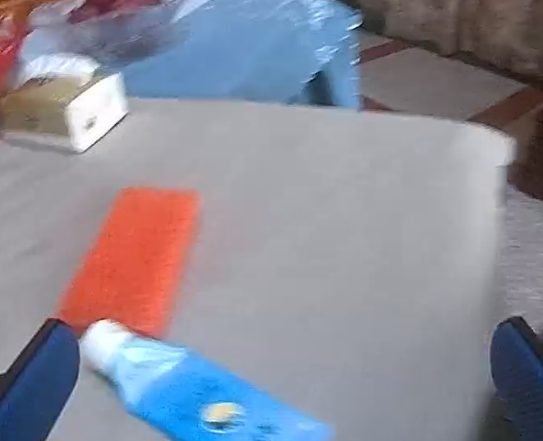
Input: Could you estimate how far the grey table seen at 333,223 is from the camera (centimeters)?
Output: About 36.3cm from the camera.
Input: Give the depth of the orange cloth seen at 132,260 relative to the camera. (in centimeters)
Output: Close to 31.9cm.
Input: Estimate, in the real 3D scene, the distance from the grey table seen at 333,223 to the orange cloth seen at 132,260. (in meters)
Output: I get 0.144m.
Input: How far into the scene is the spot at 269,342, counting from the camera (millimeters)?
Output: Roughly 281mm.
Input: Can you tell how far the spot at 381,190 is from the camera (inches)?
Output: The depth is 15.4in.
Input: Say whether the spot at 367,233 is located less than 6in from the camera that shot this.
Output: no
